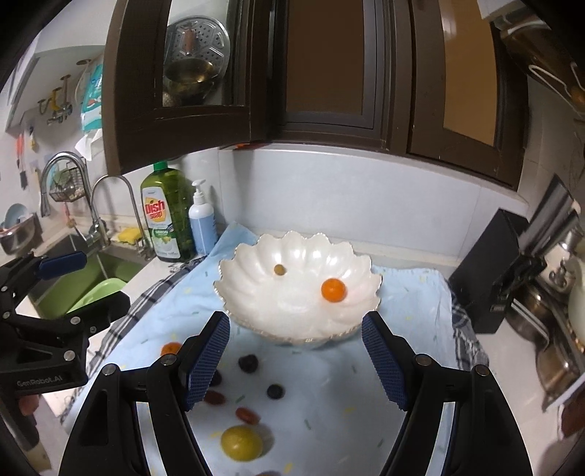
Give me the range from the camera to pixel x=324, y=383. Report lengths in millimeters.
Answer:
275
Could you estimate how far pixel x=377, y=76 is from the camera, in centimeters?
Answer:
40.6
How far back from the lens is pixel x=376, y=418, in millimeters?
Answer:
222
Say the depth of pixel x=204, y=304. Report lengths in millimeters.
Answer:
393
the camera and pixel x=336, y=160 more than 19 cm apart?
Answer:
Yes
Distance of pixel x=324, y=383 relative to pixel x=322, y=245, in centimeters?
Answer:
29.3
